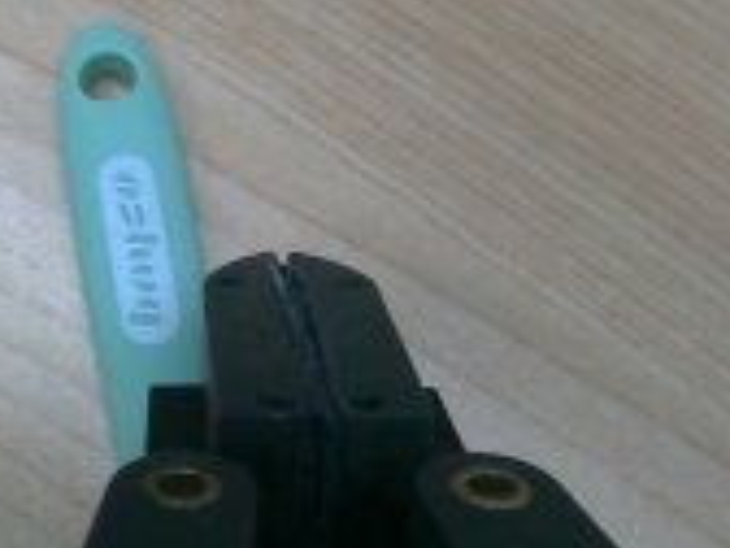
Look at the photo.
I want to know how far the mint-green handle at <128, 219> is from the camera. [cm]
Somewhere near 11.5 cm.
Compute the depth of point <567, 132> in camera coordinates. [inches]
I'd estimate 5.3 in.
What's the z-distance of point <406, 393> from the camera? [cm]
7.9 cm from the camera.
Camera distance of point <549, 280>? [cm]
The camera is 12.7 cm from point <549, 280>.
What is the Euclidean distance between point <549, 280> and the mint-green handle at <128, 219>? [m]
Looks like 0.054 m.
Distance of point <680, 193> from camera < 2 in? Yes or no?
No
